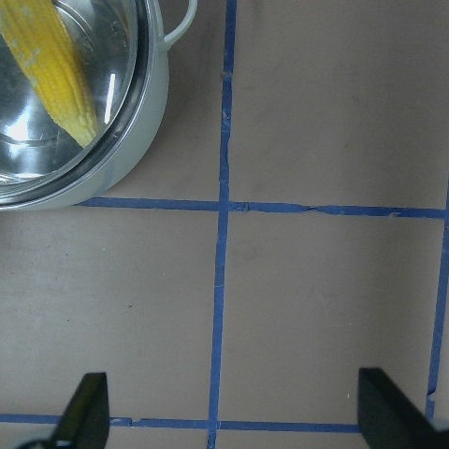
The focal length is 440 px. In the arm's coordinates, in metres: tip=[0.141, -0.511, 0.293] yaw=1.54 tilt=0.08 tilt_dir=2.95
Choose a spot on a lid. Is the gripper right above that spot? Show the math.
Lid: at (9, 130)
Where the gripper would land: (207, 269)
Error right in the image ≈ -0.180 m
Error up in the image ≈ 0.141 m
Image right, in the arm's axes = (cos(yaw), sin(yaw)) = (cos(1.54), sin(1.54)) = (0.031, 1.000)
Image up, in the arm's axes = (-sin(yaw), cos(yaw)) = (-1.000, 0.031)
Move = error right × image right + error up × image up = -0.180 × (0.031, 1.000) + 0.141 × (-1.000, 0.031) = (-0.147, -0.176) m
Goal = tip + move = (0.141, -0.511) + (-0.147, -0.176) = (-0.006, -0.687) m
Distance to move = √((-0.147)² + (-0.176)²) = 0.229 m
Lined up (within 0.02 m)? 0.229 ≥ 0.02, so no
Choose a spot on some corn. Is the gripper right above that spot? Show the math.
Corn: at (51, 65)
Where the gripper would land: (207, 269)
Error right in the image ≈ -0.121 m
Error up in the image ≈ 0.178 m
Image right, in the arm's axes = (cos(yaw), sin(yaw)) = (cos(1.54), sin(1.54)) = (0.031, 1.000)
Image up, in the arm's axes = (-sin(yaw), cos(yaw)) = (-1.000, 0.031)
Move = error right × image right + error up × image up = -0.121 × (0.031, 1.000) + 0.178 × (-1.000, 0.031) = (-0.182, -0.115) m
Goal = tip + move = (0.141, -0.511) + (-0.182, -0.115) = (-0.041, -0.626) m
Distance to move = √((-0.182)² + (-0.115)²) = 0.215 m
Lined up (within 0.02 m)? 0.215 ≥ 0.02, so no
